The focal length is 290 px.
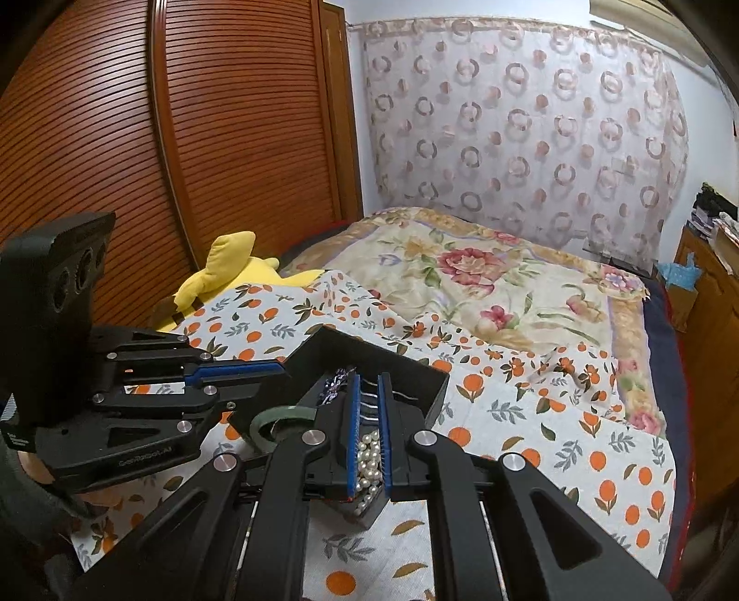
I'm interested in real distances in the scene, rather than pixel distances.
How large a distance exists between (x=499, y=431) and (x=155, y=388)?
0.40m

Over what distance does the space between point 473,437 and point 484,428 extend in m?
0.01

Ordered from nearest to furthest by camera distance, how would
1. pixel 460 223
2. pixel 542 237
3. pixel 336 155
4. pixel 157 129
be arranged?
pixel 157 129 → pixel 336 155 → pixel 460 223 → pixel 542 237

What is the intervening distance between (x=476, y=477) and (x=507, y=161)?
77.40 inches

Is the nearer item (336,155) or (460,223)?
(336,155)

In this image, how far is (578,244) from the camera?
4.913ft

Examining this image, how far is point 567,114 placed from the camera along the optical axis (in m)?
1.07

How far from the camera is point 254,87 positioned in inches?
27.42

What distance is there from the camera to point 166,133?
20.91 inches

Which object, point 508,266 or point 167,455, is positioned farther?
point 508,266

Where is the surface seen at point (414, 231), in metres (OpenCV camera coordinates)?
(0.199, -0.345, 1.180)

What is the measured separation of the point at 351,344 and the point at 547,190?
1857 mm

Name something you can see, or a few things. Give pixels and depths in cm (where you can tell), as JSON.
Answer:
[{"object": "box", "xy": [370, 352], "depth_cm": 24.8}, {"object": "pearls", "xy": [368, 455]}, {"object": "green bangle", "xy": [273, 416]}]

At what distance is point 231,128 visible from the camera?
705mm

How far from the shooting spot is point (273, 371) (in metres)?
0.15

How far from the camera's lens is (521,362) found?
573 millimetres

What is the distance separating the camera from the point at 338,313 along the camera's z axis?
68.6 centimetres

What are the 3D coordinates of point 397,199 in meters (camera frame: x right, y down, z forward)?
(0.234, -0.893, 2.141)
